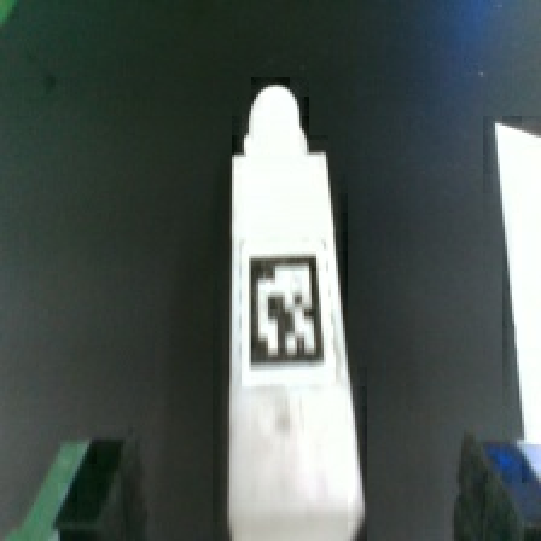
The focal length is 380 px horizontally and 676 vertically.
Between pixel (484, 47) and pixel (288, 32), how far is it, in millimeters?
103 millimeters
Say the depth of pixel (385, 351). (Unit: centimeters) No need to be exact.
14 centimeters
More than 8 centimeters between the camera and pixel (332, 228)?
Yes
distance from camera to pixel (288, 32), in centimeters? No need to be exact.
20 centimeters
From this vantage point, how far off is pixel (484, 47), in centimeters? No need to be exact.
20 centimeters
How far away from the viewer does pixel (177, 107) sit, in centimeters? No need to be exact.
18 centimeters
